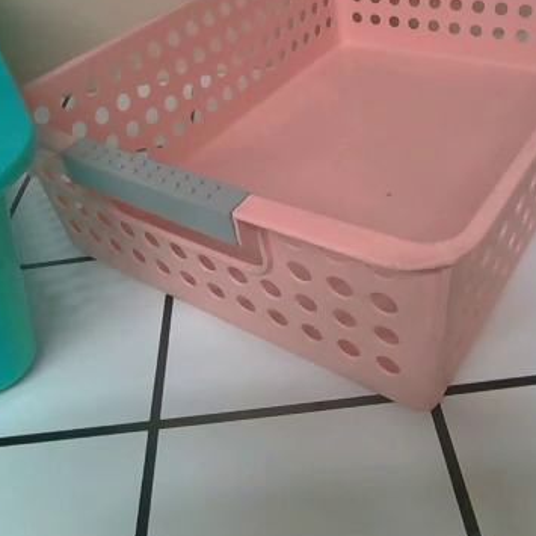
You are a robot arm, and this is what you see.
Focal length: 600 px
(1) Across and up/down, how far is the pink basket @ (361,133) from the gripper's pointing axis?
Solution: 5.3 centimetres right; 3.4 centimetres down.
